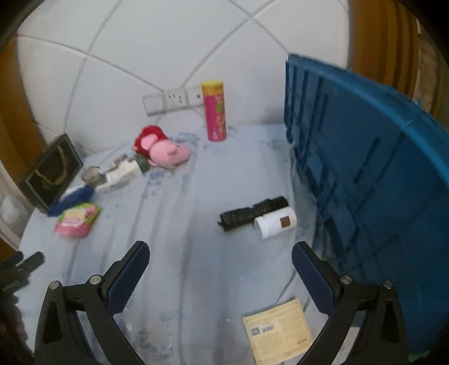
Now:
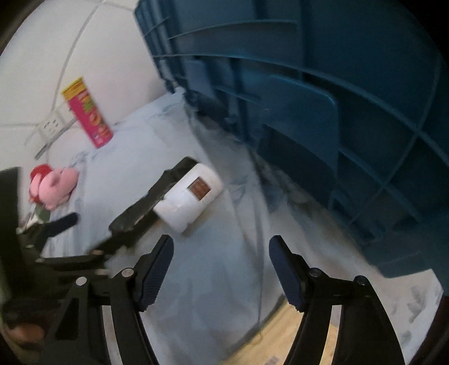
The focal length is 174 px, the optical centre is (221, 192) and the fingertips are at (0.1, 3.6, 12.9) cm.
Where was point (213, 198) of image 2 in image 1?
[288, 229]
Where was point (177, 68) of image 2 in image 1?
[305, 142]
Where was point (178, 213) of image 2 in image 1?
[268, 228]
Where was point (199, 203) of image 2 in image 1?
[281, 228]
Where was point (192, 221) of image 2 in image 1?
[271, 235]
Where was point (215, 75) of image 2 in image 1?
[325, 174]
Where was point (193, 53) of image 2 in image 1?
[319, 149]
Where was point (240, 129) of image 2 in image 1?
[321, 206]
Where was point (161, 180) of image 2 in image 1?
[263, 203]
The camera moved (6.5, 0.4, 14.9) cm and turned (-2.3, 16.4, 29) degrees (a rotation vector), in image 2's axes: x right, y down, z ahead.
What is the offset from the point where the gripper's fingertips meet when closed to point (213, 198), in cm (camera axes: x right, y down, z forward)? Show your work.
Match in image 1: (288, 229)
Lens distortion: too large to triangulate
Depth by eye ≈ 20.6 cm
Right of the camera = (x - centre x) × depth / focal length = (213 - 221) × 20.6 / 174 = -0.9 cm
Down from the camera = (y - centre y) × depth / focal length = (198 - 192) × 20.6 / 174 = 0.7 cm
Offset = (right, down, depth) - fingertips = (-0.9, 0.7, 20.6) - (0.1, 3.6, 12.9) = (-1.0, -2.9, 7.7) cm
Between the fingers? no
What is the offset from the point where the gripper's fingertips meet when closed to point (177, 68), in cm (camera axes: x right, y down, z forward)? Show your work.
Match in image 1: (305, 142)
Lens distortion: too large to triangulate
Depth by eye ≈ 18.2 cm
Right of the camera ≈ -5.8 cm
Down from the camera ≈ -16.4 cm
Offset = (right, down, depth) - fingertips = (-5.8, -16.4, 18.2) - (0.1, 3.6, 12.9) = (-5.9, -20.0, 5.3) cm
Between the fingers? no
